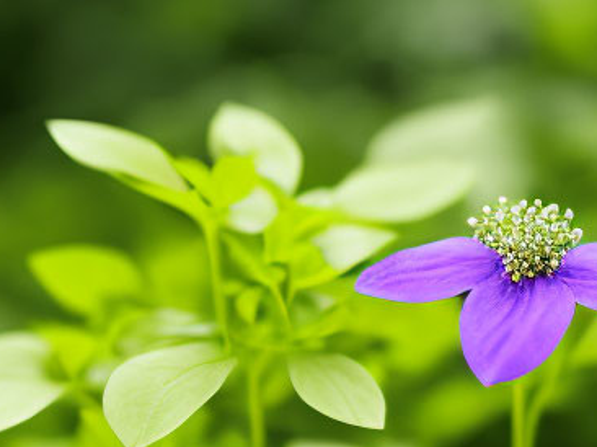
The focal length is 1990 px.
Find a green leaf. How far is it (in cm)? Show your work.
Pixel: (402, 190)
Endpoints: (331, 199), (473, 178)
Size in pixels = √((473 - 331)² + (199 - 178)²) = 144 px
Real size ≈ 2.8 cm
Depth = focal length · real size / size in pixels = 1990 · 2.8 / 144 = 38.7 cm
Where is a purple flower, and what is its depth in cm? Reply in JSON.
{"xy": [529, 283], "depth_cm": 34.7}
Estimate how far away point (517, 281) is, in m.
0.349
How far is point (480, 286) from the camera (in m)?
0.346
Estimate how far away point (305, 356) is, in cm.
35.7
